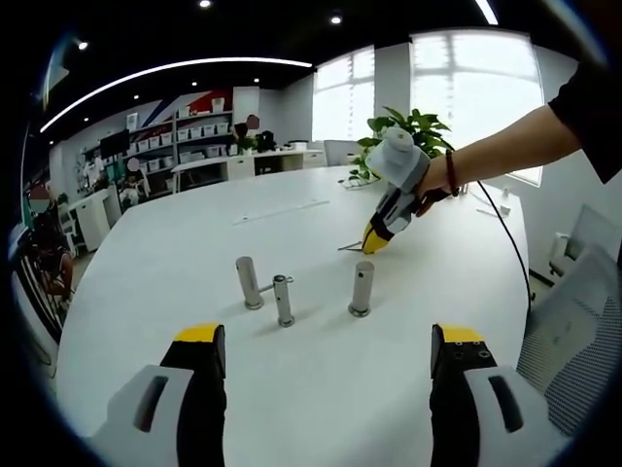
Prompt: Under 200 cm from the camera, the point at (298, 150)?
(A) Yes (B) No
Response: (B) No

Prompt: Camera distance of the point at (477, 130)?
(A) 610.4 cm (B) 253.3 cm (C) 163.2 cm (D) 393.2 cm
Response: (C) 163.2 cm

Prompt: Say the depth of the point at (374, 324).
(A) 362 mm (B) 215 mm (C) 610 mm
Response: (B) 215 mm

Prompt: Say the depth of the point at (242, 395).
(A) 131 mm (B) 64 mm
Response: (A) 131 mm

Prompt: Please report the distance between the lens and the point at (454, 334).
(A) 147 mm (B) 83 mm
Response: (B) 83 mm

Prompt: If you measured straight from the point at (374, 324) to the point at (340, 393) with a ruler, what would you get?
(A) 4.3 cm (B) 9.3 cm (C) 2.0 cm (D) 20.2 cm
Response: (B) 9.3 cm

